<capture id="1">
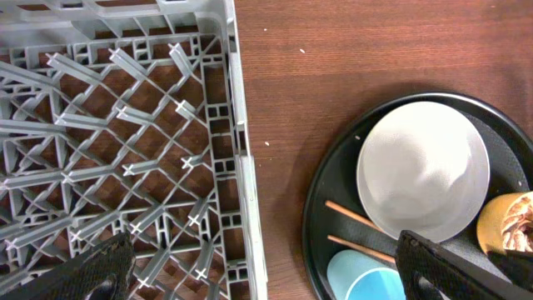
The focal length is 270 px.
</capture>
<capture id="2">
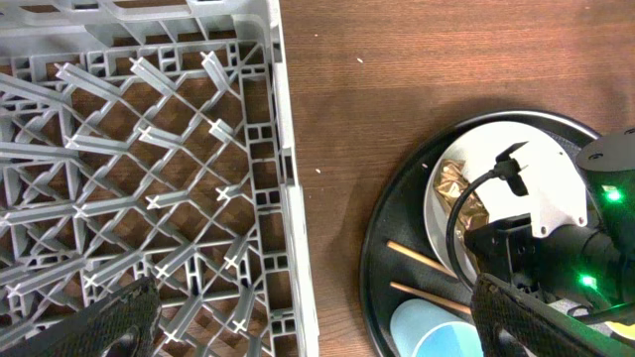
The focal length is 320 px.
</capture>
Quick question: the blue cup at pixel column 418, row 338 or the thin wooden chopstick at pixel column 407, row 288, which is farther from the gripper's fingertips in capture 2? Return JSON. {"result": "thin wooden chopstick"}
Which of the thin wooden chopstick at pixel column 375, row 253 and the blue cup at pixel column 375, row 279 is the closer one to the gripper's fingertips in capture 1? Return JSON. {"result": "blue cup"}
